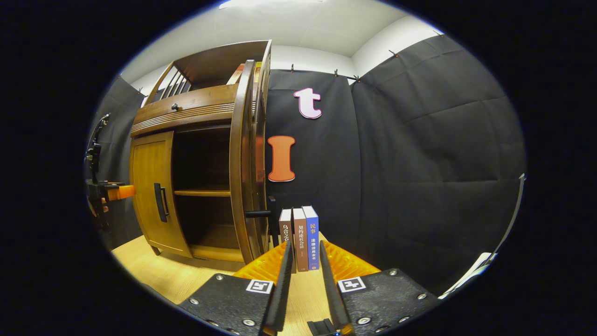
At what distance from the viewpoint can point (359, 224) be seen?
0.999 meters

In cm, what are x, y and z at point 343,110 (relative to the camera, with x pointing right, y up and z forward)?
(33.6, 52.9, 102.2)

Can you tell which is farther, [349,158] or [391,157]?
[349,158]

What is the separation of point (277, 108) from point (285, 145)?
32.1cm

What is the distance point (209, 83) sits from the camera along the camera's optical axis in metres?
0.709

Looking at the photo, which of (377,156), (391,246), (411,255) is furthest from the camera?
(377,156)

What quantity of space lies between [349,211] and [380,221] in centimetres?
24.6

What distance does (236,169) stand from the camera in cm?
12.7

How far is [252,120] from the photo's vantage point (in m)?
0.413

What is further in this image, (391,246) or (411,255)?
(391,246)

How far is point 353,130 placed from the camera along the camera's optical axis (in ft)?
3.332

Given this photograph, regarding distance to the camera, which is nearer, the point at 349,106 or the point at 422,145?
the point at 422,145

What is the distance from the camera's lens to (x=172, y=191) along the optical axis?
356 mm

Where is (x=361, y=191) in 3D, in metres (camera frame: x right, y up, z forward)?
(0.453, -0.162, 1.013)

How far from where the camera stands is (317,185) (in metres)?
0.985

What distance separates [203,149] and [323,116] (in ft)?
2.748

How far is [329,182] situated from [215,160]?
29.13 inches

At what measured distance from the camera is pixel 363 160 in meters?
1.005

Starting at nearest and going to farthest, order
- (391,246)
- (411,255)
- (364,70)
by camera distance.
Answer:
1. (411,255)
2. (391,246)
3. (364,70)

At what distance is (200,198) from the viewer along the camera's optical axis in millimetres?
740

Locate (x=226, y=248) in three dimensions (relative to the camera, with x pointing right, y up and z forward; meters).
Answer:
(-0.312, -0.376, 0.502)

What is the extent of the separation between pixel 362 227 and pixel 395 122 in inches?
33.69

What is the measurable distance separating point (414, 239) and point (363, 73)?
7.272ft
